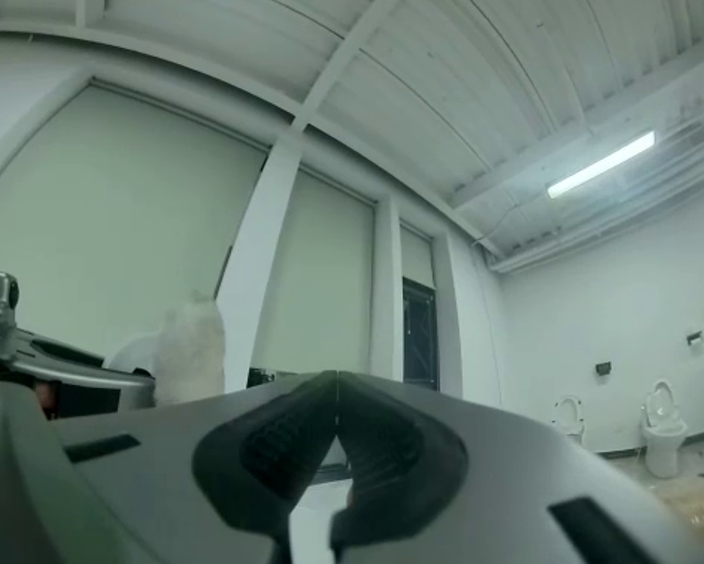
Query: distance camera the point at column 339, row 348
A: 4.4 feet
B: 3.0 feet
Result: A: 4.4 feet
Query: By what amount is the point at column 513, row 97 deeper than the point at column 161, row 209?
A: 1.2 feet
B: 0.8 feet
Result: B: 0.8 feet
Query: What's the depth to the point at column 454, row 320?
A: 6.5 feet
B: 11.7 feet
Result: A: 6.5 feet
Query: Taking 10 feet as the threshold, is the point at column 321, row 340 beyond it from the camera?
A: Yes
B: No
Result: B: No
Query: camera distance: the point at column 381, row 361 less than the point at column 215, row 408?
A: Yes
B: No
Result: B: No
